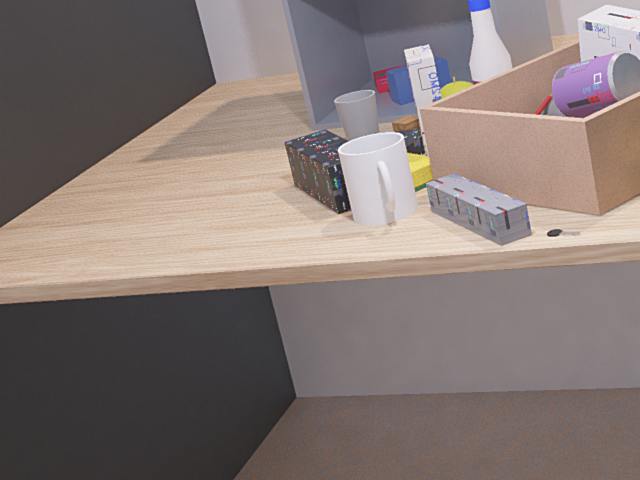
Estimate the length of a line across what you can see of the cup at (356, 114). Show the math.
Physical size ≈ 5.9 cm
Edges: (340, 119), (376, 110)
Size in the image = √((376 − 340)² + (119 − 110)²) = 37 px
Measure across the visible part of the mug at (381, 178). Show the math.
Physical size ≈ 8.9 cm
Edges: (346, 186), (410, 172)
Size in the image = √((410 − 346)² + (186 − 172)²) = 66 px
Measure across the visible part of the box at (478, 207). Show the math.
Physical size ≈ 5.7 cm
Edges: (470, 229), (487, 188)
Size in the image = √((487 − 470)² + (229 − 188)²) = 44 px
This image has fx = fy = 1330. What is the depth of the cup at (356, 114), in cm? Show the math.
Depth = focal length × physical size / size in the image = 1330 × 5.9 / 37 = 212.1 cm
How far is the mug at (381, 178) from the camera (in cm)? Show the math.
Depth = focal length × physical size / size in the image = 1330 × 8.9 / 66 = 179.3 cm
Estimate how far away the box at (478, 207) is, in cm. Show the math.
Depth = focal length × physical size / size in the image = 1330 × 5.7 / 44 = 172.3 cm
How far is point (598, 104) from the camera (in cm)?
175.7
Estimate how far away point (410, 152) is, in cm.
202.9
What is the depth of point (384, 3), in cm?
251.3
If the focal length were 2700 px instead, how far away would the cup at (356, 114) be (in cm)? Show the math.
Depth = focal length × physical size / size in the image = 2700 × 5.9 / 37 = 430.5 cm
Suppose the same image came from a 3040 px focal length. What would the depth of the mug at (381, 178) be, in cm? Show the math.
Depth = focal length × physical size / size in the image = 3040 × 8.9 / 66 = 409.9 cm
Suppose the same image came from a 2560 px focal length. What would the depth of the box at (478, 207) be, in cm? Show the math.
Depth = focal length × physical size / size in the image = 2560 × 5.7 / 44 = 331.6 cm
